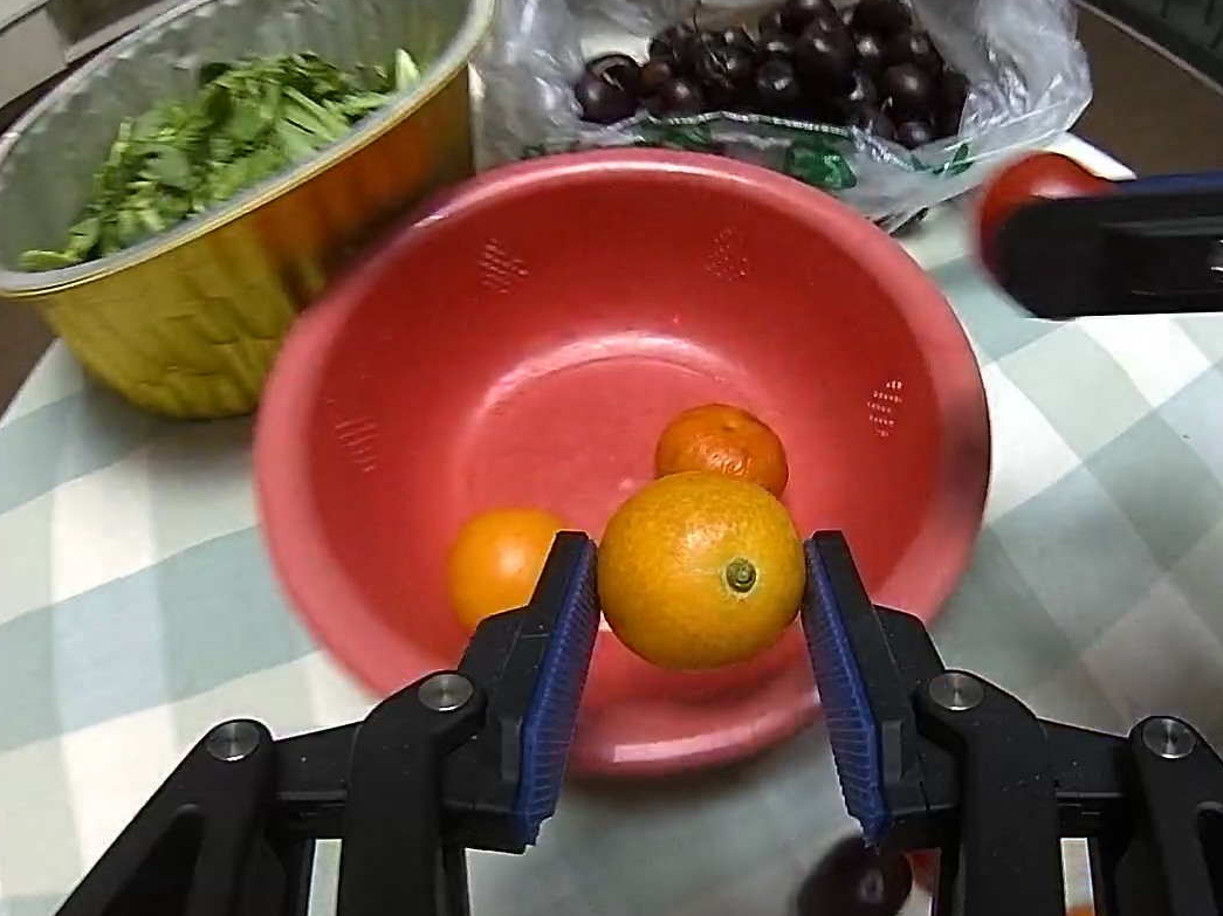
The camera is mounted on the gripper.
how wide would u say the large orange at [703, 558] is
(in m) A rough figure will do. 0.03m.
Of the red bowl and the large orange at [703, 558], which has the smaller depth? The large orange.
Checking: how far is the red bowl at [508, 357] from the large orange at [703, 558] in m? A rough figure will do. 0.16m.
